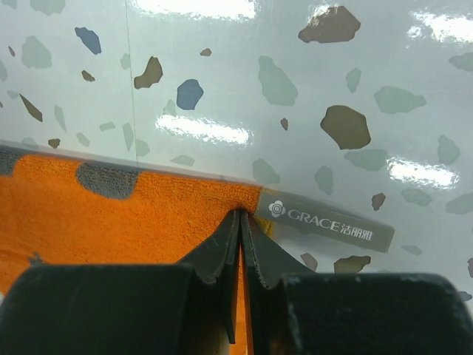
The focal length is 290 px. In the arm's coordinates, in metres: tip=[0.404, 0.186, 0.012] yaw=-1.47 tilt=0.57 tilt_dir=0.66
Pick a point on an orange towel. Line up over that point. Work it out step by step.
Orange towel: at (55, 221)
Going straight down, the gripper lands at: (241, 213)
Offset right in the image ~ -0.132 m
Offset up in the image ~ -0.027 m
Image right, in the arm's axes = (cos(yaw), sin(yaw)) = (cos(-1.47), sin(-1.47)) = (0.101, -0.995)
Image up, in the arm's axes = (-sin(yaw), cos(yaw)) = (0.995, 0.101)
Move = offset right * image right + offset up * image up = -0.132 * (0.101, -0.995) + (-0.027) * (0.995, 0.101) = (-0.040, 0.129) m
Target = tip + move = (0.404, 0.186) + (-0.040, 0.129) = (0.364, 0.315) m
Distance to move = sqrt((-0.040)**2 + 0.129**2) = 0.135 m
Lined up to begin with (within 0.02 m)? 0.135 >= 0.02, so no
